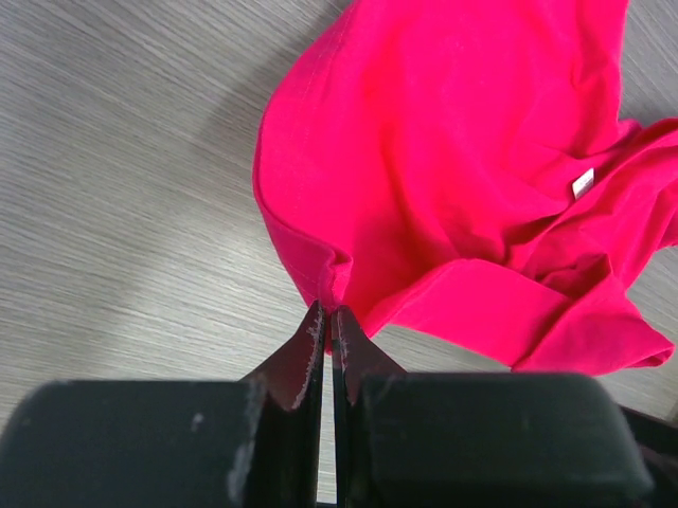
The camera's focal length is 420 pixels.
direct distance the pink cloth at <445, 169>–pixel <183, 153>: 17.6 cm
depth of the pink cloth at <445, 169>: 29.8 cm
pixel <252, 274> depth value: 28.0 cm
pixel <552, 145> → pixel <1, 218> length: 37.9 cm
